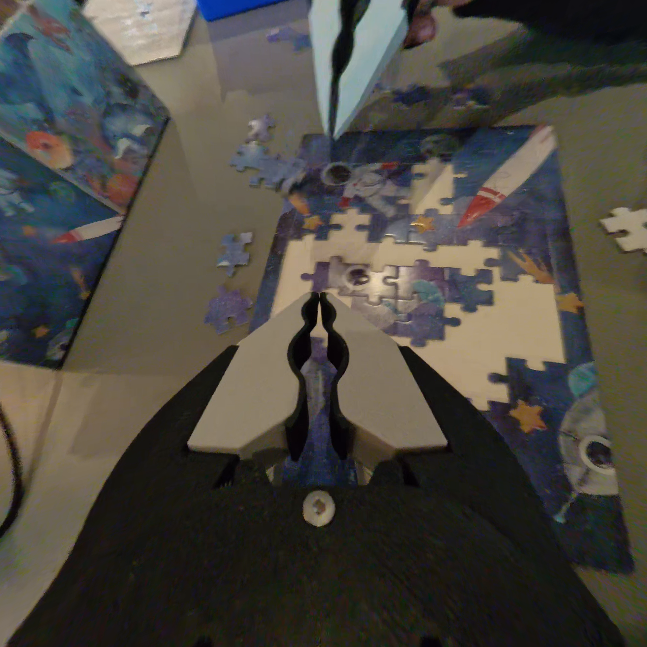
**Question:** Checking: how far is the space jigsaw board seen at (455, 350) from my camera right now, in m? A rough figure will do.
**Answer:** 0.17 meters

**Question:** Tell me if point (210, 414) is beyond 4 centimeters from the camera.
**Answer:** yes

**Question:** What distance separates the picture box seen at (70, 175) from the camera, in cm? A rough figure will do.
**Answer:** 22 centimeters

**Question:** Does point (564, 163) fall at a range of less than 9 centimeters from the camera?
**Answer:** no

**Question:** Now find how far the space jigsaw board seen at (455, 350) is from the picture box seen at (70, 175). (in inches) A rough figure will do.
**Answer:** 13 inches

